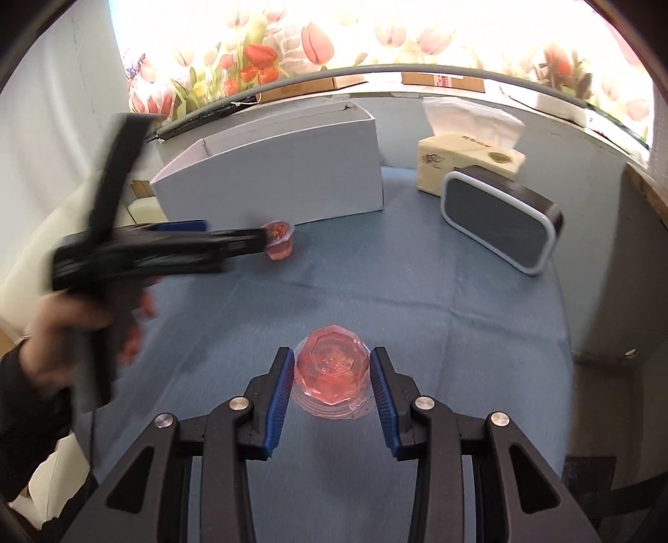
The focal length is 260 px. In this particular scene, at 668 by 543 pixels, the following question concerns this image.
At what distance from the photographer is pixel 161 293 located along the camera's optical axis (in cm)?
28.5

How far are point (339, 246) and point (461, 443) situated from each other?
0.794 ft

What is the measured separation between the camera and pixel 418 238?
268 mm

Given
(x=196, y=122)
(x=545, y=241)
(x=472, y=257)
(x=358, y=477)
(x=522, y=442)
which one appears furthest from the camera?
(x=196, y=122)

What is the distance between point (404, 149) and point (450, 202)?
0.27 meters

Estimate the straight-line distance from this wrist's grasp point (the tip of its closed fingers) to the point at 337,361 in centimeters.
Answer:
2.5

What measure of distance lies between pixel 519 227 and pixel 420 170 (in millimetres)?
168

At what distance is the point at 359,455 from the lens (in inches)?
5.54

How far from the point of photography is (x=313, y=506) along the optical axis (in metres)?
0.12

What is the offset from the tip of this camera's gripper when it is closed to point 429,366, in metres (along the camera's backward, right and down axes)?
(-0.044, 0.072, 0.021)

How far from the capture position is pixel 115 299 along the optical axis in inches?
4.50

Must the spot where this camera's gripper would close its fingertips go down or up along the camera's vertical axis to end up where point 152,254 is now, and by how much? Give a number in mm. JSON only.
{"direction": "up", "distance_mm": 56}

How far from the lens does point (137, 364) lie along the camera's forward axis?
0.709 feet

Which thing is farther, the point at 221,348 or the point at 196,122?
the point at 196,122

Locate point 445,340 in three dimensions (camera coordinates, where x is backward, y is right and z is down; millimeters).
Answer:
(-184, 91, 40)

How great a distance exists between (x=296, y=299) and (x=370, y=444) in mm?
145

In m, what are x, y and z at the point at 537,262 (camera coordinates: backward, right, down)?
(-0.186, 0.199, -0.026)

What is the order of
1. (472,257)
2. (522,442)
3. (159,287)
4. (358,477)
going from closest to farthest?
1. (522,442)
2. (358,477)
3. (472,257)
4. (159,287)

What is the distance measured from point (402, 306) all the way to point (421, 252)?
0.07 m

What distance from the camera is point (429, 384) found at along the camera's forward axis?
0.16 meters

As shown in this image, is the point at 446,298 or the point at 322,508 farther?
the point at 446,298

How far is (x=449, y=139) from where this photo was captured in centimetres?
26.6

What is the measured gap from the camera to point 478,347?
0.569 ft

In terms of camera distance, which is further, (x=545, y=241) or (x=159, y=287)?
(x=159, y=287)

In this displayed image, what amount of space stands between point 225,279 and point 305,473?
0.22 metres

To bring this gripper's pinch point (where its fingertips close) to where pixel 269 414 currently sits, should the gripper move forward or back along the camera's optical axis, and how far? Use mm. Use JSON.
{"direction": "back", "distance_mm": 54}

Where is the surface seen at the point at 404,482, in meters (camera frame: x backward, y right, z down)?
(-0.123, 0.047, 0.122)
